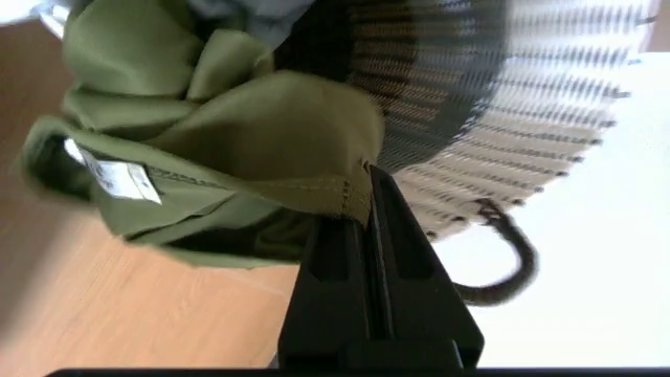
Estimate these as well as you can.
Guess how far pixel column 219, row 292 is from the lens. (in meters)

around 0.701 m

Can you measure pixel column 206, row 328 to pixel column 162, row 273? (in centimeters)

around 16.8 cm

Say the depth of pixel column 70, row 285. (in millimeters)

around 554 mm

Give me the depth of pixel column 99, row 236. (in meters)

around 0.549 m

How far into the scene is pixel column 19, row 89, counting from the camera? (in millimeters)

around 438 mm

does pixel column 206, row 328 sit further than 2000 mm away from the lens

no

